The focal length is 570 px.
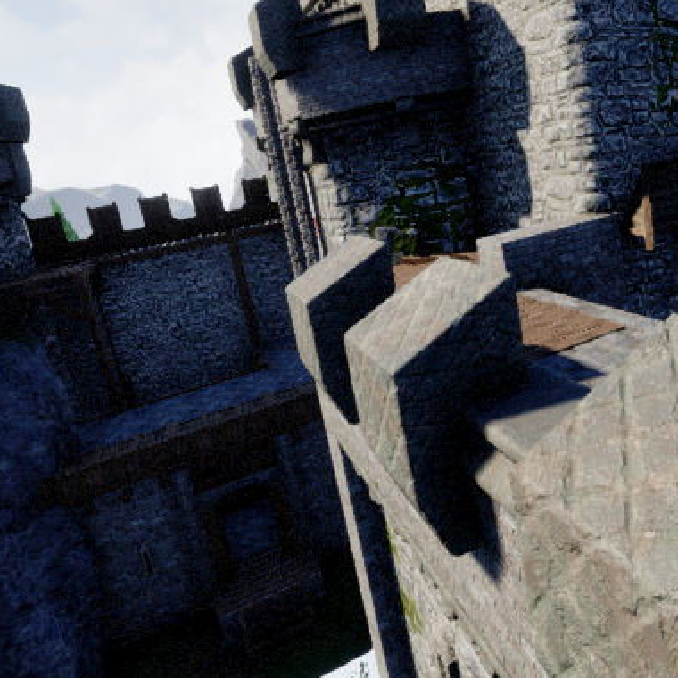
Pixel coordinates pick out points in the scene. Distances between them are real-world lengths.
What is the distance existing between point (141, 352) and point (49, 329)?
3531mm

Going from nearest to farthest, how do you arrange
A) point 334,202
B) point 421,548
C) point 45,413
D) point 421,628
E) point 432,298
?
1. point 432,298
2. point 421,548
3. point 421,628
4. point 334,202
5. point 45,413

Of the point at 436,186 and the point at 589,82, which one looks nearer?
the point at 589,82

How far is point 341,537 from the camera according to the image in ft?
68.4

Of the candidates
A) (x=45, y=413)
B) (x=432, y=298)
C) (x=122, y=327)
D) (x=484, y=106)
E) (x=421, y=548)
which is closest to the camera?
(x=432, y=298)

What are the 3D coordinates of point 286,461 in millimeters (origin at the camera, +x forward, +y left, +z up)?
(19360, 1521, -3711)

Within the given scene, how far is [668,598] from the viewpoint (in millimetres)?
2057

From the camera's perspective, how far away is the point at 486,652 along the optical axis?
5735mm

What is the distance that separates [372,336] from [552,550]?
283 centimetres

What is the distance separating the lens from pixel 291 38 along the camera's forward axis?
48.2 ft

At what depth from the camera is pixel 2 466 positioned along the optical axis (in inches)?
688

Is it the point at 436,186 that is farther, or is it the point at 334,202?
the point at 334,202

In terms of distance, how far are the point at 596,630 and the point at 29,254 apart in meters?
22.5

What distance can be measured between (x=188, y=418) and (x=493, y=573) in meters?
15.6

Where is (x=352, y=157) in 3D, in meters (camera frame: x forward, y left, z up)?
(15.91, -0.42, 5.26)

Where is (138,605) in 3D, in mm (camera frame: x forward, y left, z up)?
(19378, 5772, -7702)

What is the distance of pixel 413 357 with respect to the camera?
4576mm

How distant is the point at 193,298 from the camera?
80.0 feet

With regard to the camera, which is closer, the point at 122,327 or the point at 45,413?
the point at 45,413

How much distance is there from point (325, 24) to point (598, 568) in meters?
15.0

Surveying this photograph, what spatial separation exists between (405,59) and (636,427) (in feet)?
44.7

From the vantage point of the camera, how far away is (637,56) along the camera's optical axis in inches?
426

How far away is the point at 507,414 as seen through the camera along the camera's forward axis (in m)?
4.49
